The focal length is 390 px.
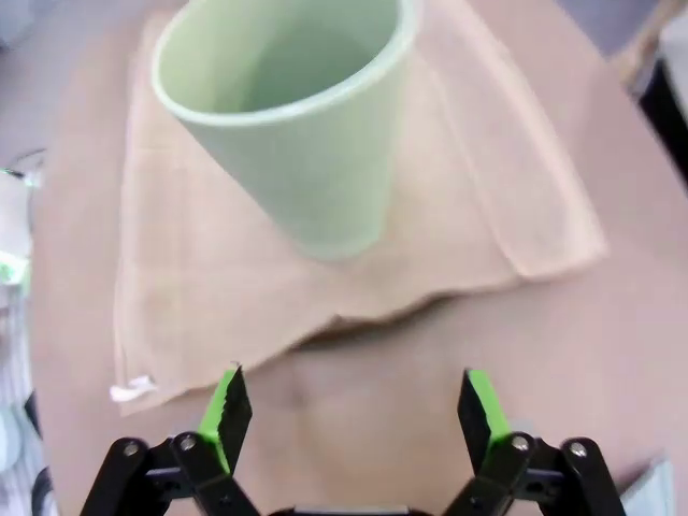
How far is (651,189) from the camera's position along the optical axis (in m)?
0.236

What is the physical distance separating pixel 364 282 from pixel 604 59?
0.316 meters

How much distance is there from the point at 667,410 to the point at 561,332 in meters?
0.106

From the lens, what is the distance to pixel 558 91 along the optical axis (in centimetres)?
27.1

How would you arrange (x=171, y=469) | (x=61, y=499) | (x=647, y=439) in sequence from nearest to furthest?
(x=171, y=469) → (x=647, y=439) → (x=61, y=499)

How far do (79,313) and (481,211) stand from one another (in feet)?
1.044

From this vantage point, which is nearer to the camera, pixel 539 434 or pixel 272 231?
pixel 539 434

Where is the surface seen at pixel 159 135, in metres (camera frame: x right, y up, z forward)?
(-0.163, 0.113, 0.295)

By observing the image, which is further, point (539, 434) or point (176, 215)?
point (176, 215)

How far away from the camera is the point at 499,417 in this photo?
0.104 metres

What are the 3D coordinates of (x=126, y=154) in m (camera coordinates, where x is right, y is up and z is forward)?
(-0.205, 0.104, 0.307)

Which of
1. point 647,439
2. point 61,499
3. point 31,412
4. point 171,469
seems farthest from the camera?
point 31,412

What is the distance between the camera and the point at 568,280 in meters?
0.227

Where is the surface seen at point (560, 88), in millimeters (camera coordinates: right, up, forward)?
(178, 151, 271)

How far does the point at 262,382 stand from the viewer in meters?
0.234

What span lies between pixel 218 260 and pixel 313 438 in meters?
0.131

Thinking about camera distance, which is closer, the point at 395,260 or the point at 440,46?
the point at 395,260

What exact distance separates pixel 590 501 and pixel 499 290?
176 millimetres

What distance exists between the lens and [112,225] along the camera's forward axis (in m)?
0.287

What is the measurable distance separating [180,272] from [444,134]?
0.210m

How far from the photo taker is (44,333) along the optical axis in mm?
267

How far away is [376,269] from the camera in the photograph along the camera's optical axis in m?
0.242

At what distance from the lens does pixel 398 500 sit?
0.668ft
